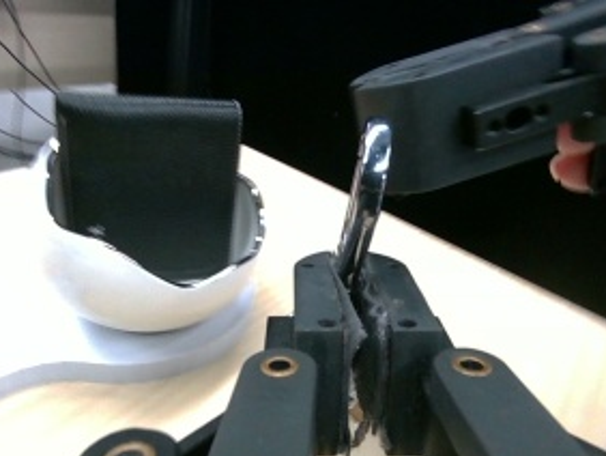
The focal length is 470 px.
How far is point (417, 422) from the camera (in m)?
0.082
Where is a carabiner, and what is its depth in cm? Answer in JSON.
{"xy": [364, 211], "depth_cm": 8.6}
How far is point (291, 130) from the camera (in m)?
1.175
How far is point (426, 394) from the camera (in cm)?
7.8
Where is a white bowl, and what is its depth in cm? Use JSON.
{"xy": [140, 285], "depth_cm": 22.7}
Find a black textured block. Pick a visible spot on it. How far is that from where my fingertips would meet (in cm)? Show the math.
Where the fingertips would meet: pixel (349, 289), depth: about 11.4 cm
Black textured block: pixel (149, 183), depth: about 25.6 cm
Ahead = object depth - fingertip depth = 25.6 - 11.4 = 14.2 cm
Right of the fingertips: about -9.8 cm
Down from the fingertips: about -4.8 cm
Distance = sqrt(ahead^2 + right^2 + down^2) = sqrt(14.2^2 + (-9.8)^2 + (-4.8)^2) = 17.9 cm
